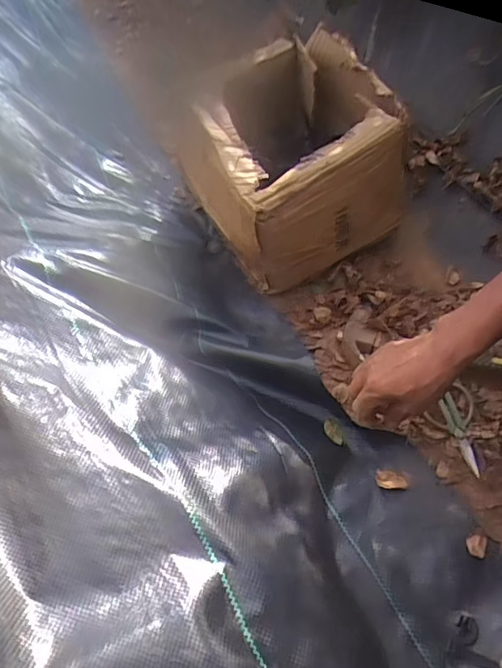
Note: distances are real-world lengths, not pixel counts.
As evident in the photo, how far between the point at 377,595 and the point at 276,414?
0.771 ft

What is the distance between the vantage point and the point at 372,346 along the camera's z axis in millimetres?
718

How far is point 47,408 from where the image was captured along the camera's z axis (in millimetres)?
537

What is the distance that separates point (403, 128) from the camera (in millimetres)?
665

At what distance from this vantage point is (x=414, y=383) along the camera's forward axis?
0.515 m

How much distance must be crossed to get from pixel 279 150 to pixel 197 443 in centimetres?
52.4

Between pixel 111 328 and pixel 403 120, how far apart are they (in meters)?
0.468

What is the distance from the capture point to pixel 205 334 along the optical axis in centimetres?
70.3

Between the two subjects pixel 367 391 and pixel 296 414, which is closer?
pixel 367 391

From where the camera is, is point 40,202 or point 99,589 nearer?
point 99,589

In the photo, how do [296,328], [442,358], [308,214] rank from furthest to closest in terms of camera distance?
[296,328], [308,214], [442,358]

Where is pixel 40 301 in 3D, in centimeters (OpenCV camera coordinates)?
(-26.6, -4.1, 64.2)

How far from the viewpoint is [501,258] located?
74.8cm

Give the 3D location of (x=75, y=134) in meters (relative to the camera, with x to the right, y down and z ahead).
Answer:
(-0.330, -0.375, 0.957)

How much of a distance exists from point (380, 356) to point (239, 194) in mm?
268

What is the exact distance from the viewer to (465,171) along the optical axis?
81.1cm

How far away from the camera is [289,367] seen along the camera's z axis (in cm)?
64.3

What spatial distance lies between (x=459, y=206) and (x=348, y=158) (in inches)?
9.42

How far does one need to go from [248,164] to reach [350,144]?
13.8cm

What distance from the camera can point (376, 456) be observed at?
0.635 metres

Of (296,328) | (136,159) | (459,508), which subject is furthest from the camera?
(136,159)

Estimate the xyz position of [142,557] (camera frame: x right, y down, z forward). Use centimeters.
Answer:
(-10.0, 20.6, 46.8)

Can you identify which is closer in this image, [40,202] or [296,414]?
[296,414]
